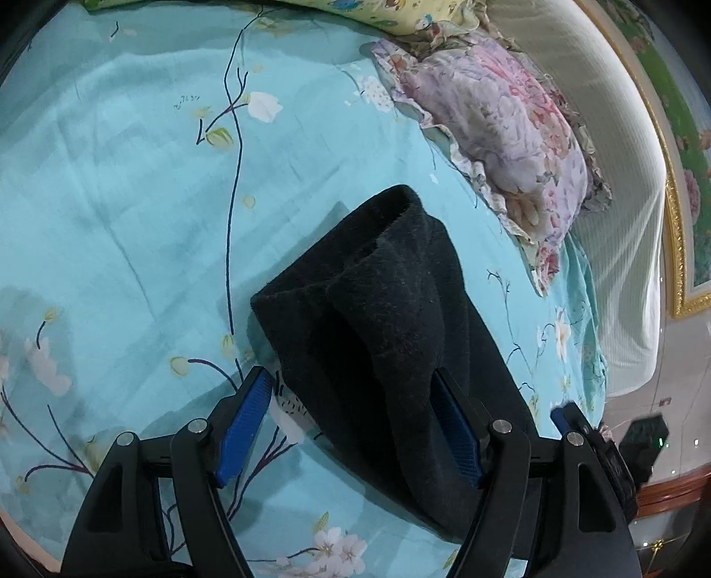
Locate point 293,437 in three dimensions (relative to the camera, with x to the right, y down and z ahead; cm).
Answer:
(-2.7, 6.5, 11.6)

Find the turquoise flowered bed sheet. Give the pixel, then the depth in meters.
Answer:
(133, 200), 0.089 meters

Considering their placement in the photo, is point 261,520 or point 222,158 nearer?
point 261,520

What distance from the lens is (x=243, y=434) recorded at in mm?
78

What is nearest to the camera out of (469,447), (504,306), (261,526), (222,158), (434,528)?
(469,447)

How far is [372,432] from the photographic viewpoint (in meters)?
0.121

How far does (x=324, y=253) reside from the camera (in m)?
0.135

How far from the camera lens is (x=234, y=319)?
0.114 m

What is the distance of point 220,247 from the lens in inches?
4.52

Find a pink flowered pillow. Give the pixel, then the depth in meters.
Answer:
(502, 124), 0.260 meters

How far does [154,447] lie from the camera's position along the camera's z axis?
6.1cm

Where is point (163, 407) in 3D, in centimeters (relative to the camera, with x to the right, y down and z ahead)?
(-7.4, 4.3, 8.5)

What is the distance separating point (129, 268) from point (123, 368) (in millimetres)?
41

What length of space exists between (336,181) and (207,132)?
0.087 meters

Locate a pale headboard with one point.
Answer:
(622, 200)

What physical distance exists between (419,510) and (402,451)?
0.082m

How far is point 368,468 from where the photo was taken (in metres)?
0.127

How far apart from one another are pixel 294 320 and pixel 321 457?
72mm

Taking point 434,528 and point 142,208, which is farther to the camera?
point 434,528

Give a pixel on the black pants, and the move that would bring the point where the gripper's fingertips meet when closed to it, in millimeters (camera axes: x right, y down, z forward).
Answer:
(382,320), offset (12, -28, -34)

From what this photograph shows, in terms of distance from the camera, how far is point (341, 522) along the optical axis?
0.115 meters
